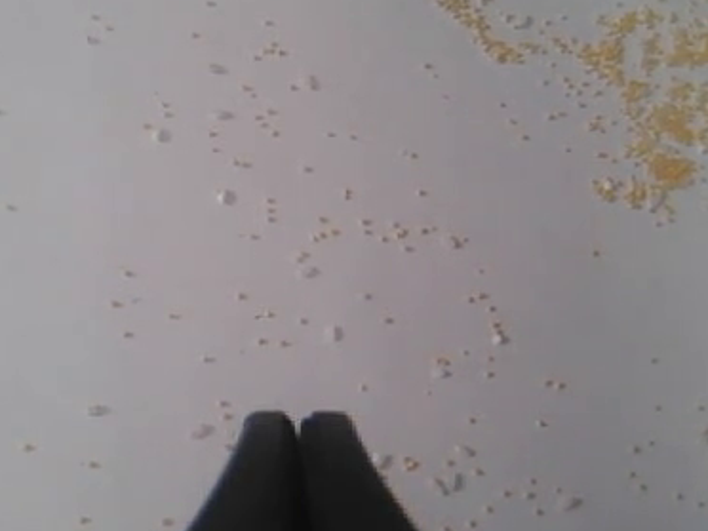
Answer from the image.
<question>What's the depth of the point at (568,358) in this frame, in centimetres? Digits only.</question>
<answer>28.4</answer>
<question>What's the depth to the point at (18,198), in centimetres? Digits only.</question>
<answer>25.0</answer>
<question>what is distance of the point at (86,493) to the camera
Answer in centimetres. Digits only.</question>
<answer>24.3</answer>
